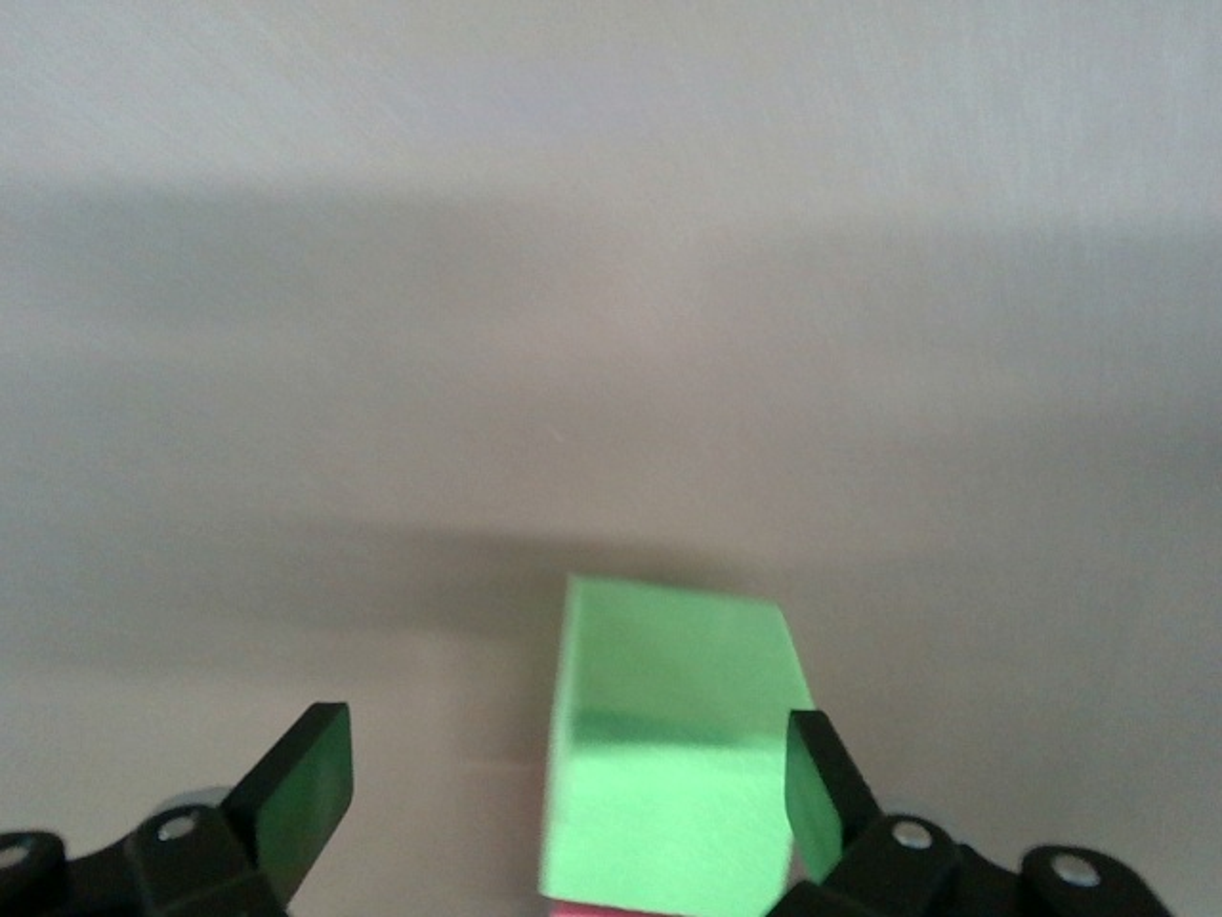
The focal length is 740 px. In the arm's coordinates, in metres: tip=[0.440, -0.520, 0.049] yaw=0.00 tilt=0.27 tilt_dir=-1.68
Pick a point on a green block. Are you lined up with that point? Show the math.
Green block: at (680, 686)
Spot straight below the gripper: (570, 746)
Error right in the image ≈ 0.024 m
Error up in the image ≈ 0.009 m
Image right, in the arm's axes = (cos(yaw), sin(yaw)) = (cos(0.00), sin(0.00)) = (1.000, 0.000)
Image up, in the arm's axes = (-sin(yaw), cos(yaw)) = (0.000, 1.000)
Move = error right · image right + error up · image up = 0.024 · (1.000, 0.000) + 0.009 · (0.000, 1.000) = (0.024, 0.009) m
Goal = tip + move = (0.440, -0.520) + (0.024, 0.009) = (0.464, -0.511) m
Distance to move = √(0.024² + 0.009²) = 0.026 m
Lined up (within 0.02 m)? 0.026 ≥ 0.02, so no
